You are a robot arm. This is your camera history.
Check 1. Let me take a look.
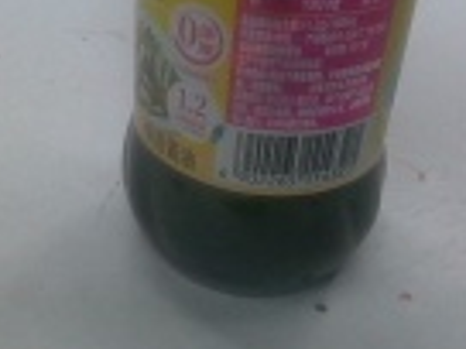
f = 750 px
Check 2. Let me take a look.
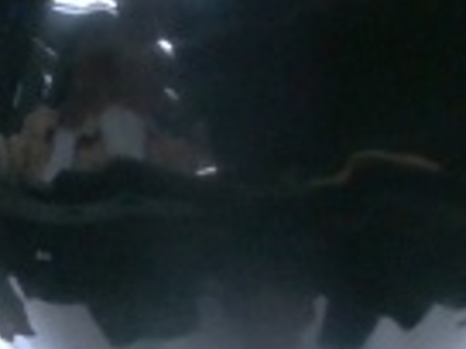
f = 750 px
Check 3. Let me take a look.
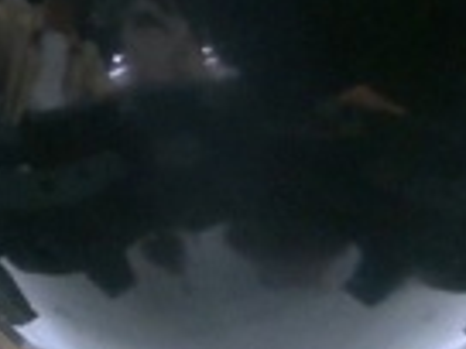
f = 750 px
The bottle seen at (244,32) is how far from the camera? ~46 millimeters
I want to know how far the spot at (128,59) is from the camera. ~47 millimeters
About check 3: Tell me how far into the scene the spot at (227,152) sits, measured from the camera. ~50 millimeters
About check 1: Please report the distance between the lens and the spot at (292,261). ~174 millimeters
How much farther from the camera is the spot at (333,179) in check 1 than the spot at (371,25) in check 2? 113 millimeters
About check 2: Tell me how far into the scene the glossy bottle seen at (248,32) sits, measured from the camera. ~49 millimeters
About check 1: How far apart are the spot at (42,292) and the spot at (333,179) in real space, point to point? ~75 millimeters
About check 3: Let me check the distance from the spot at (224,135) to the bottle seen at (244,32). ~7 millimeters
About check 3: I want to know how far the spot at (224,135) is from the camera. ~49 millimeters
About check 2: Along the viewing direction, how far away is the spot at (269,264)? ~56 millimeters
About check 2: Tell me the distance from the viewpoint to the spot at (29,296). ~63 millimeters
